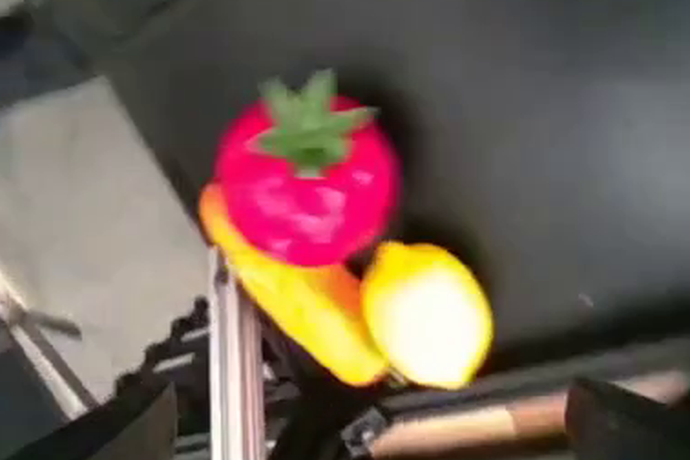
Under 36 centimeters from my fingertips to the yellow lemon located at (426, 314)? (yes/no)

Yes.

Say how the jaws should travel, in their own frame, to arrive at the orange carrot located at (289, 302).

Left 2.8 centimeters, then down 4.2 centimeters, then forward 16.6 centimeters.

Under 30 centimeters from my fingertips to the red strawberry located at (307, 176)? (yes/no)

Yes.

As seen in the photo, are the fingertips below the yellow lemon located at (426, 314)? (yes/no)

Yes.

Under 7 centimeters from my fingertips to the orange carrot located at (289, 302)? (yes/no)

No.

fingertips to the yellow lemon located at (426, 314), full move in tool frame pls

Right 3.2 centimeters, then down 3.8 centimeters, then forward 13.8 centimeters.

